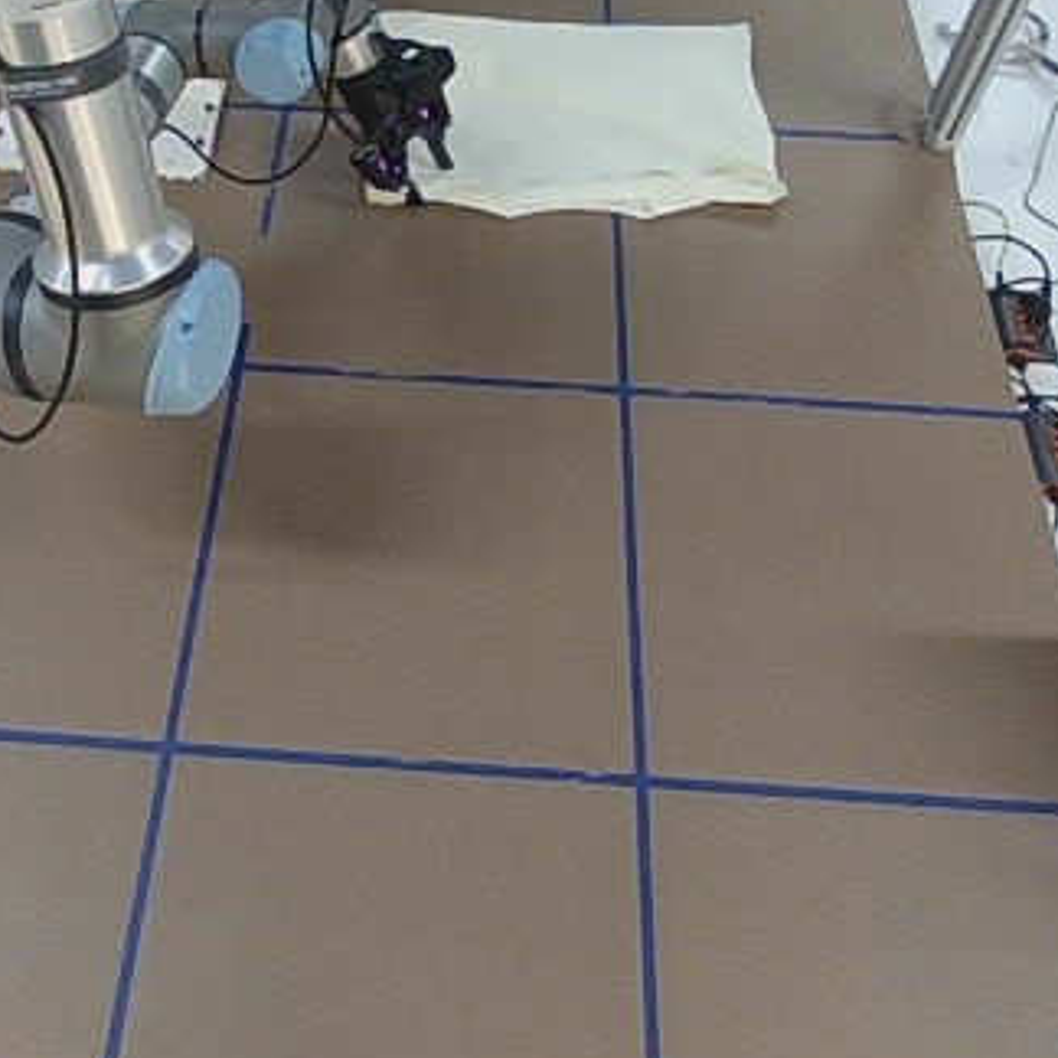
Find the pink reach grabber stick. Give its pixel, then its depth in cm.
(1033, 50), 168.5 cm
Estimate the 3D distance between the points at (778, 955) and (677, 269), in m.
0.70
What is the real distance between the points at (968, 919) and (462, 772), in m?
0.41
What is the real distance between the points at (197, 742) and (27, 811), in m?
0.14
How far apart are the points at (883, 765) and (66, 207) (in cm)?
79.1
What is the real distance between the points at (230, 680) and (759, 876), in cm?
46.5
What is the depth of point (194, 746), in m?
1.02
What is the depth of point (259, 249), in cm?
134.7
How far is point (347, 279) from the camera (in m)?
1.32
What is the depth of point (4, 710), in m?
1.04
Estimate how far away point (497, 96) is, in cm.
147.8
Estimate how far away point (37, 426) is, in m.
1.21
